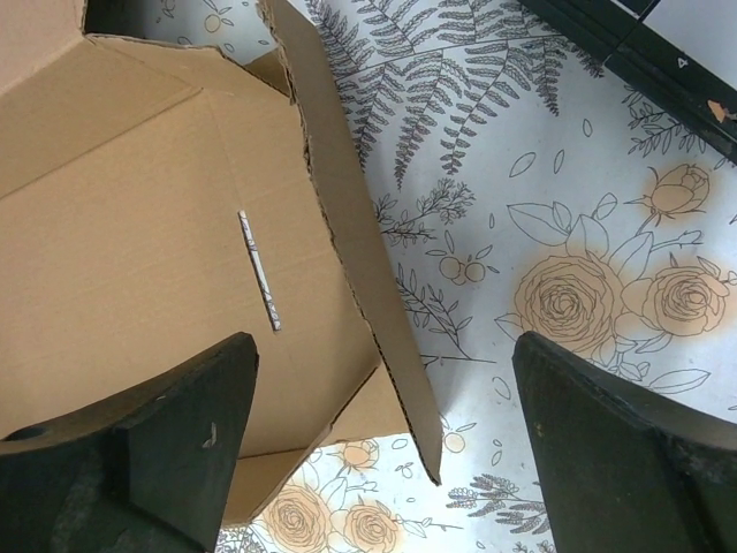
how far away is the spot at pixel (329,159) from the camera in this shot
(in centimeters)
17.6 cm
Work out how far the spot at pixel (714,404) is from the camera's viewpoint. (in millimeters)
176 mm
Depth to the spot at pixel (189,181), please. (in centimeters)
24.9 cm
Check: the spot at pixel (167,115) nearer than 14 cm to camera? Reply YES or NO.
NO
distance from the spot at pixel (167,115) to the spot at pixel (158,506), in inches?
8.2 in
